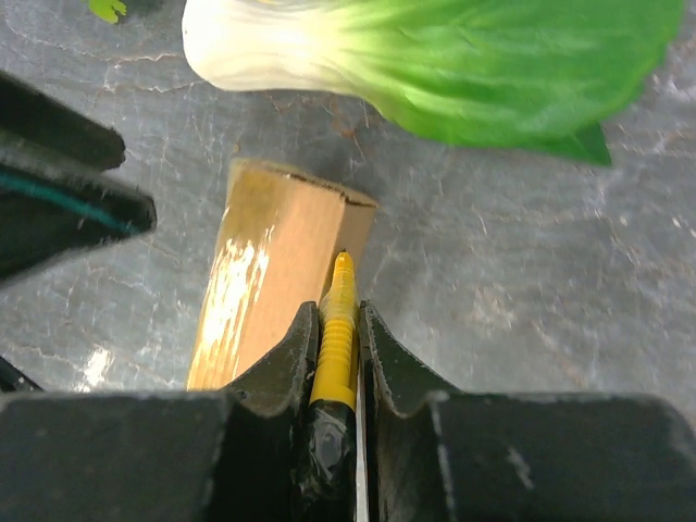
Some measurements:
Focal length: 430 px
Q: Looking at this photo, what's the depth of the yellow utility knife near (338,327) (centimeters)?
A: 12 centimeters.
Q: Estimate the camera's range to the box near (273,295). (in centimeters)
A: 19 centimeters.
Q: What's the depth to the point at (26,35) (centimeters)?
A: 32 centimeters.
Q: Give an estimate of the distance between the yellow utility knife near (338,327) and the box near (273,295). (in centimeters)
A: 7 centimeters.
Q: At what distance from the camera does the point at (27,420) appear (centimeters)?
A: 3 centimeters.
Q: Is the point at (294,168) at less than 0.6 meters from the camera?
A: Yes.
